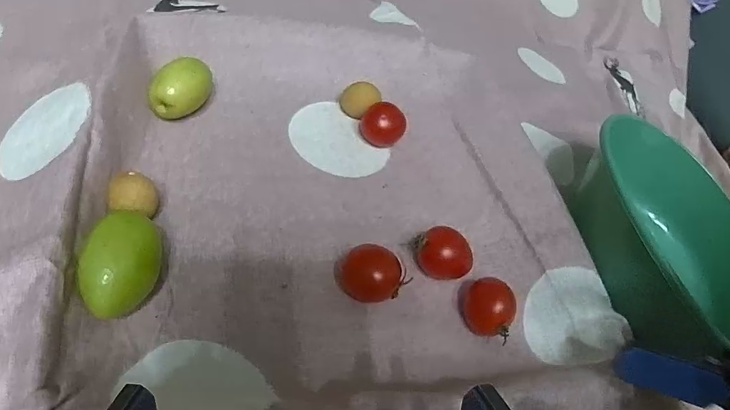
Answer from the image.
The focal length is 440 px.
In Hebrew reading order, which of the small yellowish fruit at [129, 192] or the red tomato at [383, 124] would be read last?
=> The small yellowish fruit.
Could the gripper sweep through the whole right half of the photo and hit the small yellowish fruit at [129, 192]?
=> No.
